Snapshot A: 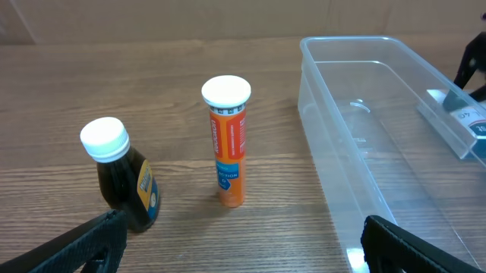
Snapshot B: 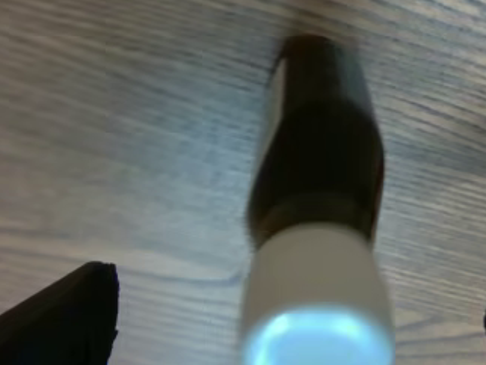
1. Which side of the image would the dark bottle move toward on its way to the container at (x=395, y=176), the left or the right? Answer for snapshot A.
Right.
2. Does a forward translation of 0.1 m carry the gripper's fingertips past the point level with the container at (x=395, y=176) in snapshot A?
Nope.
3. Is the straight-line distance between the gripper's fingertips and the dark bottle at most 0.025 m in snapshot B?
Yep.
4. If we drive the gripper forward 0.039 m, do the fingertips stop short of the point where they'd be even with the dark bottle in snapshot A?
Yep.
